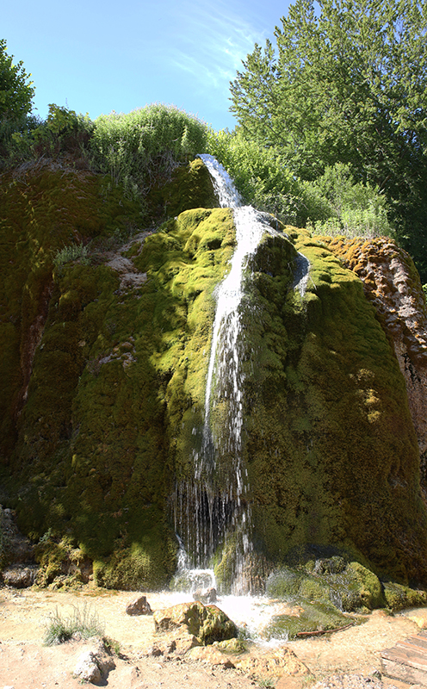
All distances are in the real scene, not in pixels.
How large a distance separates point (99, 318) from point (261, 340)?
2.95 metres

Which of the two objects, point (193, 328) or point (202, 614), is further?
point (193, 328)

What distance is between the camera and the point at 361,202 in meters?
14.1

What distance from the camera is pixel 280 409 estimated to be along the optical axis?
5941 millimetres

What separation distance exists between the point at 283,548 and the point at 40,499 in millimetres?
3401

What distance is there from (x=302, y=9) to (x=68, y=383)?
2139cm

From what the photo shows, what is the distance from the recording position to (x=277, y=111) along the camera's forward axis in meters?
20.5

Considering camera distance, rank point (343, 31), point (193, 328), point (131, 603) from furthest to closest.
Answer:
point (343, 31) → point (193, 328) → point (131, 603)

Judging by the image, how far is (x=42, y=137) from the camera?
10.4m

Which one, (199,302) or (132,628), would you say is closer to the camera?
(132,628)

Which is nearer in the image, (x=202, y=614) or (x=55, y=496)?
(x=202, y=614)

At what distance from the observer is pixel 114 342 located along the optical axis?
23.2ft

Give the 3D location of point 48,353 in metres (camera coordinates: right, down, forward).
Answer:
(-2.80, 0.15, 7.23)

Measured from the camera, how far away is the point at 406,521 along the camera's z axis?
5664mm

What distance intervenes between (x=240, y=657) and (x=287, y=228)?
7208mm

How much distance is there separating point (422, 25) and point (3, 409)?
67.9 ft

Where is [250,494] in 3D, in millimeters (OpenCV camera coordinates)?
(465, 1909, 5414)

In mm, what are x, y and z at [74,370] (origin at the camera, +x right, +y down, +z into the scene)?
(-2339, 442, 7168)

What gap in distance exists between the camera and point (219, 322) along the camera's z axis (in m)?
6.34

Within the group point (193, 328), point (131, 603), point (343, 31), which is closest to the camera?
point (131, 603)

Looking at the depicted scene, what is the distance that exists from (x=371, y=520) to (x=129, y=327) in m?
4.64

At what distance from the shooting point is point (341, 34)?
17.9 m

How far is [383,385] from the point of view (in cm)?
635
